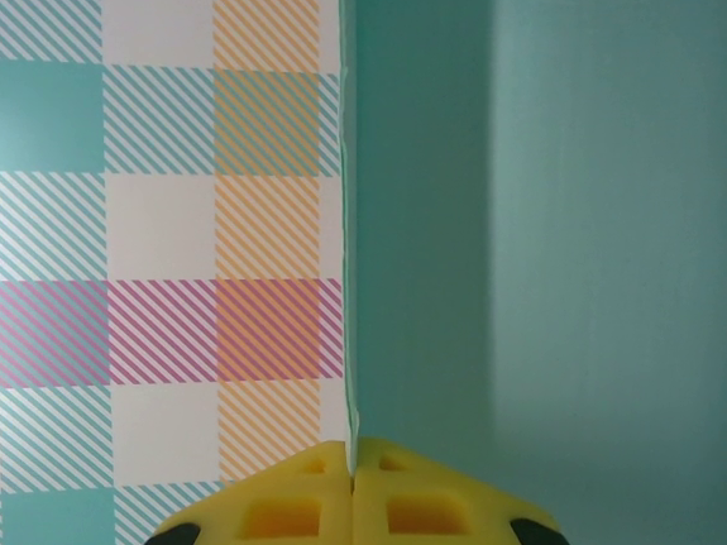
From where the picture was taken, pixel 54,197 is about 0.394 m away.
The z-distance from the camera to pixel 33,168 is 0.390 m.
Seen from the camera, pixel 172,386 lies at a depth of 0.414 m.
The estimated depth of pixel 315,175 from the camera is 0.426 m.
The distance between the lens and pixel 292,320 is 0.427 m.
